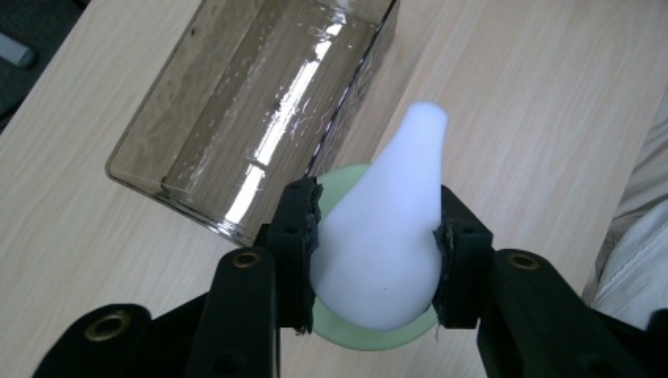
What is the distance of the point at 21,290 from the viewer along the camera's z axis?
1.133 ft

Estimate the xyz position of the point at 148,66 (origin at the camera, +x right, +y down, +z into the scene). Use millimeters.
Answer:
(-205, -136, 377)

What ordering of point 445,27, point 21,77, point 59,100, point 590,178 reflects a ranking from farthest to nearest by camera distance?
point 21,77
point 59,100
point 445,27
point 590,178

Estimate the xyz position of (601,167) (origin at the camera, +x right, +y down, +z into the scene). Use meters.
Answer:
(0.251, -0.020, 0.318)

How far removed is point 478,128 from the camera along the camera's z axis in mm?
333

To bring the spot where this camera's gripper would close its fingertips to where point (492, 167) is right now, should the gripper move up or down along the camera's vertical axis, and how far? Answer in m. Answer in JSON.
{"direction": "up", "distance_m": 0.028}

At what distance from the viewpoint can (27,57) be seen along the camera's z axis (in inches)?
42.81

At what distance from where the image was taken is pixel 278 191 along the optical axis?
34.0cm

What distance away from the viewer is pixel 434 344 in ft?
1.00

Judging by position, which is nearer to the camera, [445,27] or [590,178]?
[590,178]

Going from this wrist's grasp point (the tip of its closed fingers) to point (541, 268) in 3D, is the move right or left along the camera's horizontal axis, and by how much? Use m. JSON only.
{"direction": "right", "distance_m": 0.032}

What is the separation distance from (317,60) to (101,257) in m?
0.30

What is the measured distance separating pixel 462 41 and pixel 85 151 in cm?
41.5

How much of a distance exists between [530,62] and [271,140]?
271mm

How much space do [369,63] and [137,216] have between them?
27.4 centimetres

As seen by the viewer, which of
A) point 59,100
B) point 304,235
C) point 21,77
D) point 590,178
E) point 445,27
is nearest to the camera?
point 304,235

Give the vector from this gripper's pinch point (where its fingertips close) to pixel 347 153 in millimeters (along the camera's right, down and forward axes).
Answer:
(4, -43, 227)

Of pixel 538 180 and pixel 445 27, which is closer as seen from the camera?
pixel 538 180

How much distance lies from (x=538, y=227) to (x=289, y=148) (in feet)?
0.81

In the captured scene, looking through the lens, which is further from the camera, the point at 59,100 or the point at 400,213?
the point at 59,100

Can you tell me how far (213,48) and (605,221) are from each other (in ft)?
1.32

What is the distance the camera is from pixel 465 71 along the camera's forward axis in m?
0.34

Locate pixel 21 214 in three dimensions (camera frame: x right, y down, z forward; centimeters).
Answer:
(-33.2, 2.7, 36.0)

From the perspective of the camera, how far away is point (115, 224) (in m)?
0.35

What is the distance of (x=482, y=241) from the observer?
0.08 meters

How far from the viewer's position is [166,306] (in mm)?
331

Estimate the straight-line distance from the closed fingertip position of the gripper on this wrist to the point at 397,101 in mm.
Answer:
256
